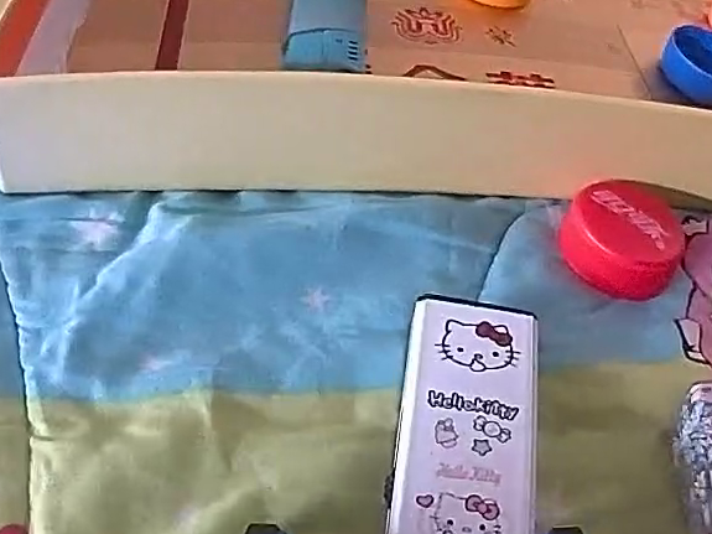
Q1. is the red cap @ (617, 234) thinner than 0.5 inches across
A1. nope

